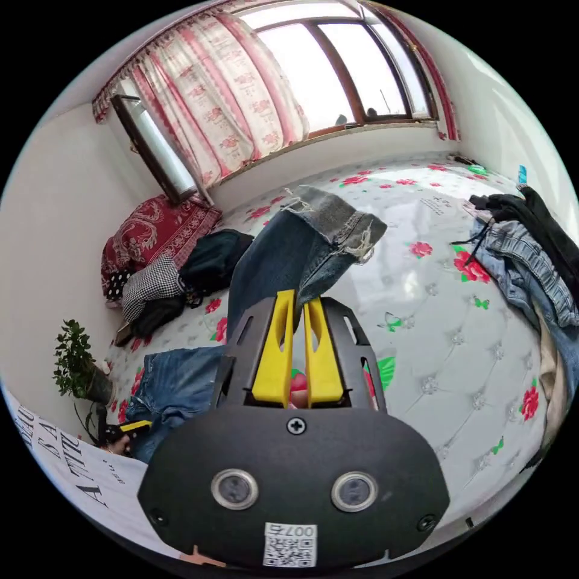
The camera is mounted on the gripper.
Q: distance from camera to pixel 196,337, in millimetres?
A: About 779 millimetres.
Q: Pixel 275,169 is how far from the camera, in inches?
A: About 70.5 inches.
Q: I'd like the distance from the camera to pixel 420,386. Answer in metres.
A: About 0.311 metres.
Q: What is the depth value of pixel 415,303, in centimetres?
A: About 46.0 centimetres.
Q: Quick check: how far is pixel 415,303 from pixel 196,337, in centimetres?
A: About 96.2 centimetres.
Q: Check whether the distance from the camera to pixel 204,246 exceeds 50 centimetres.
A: Yep.
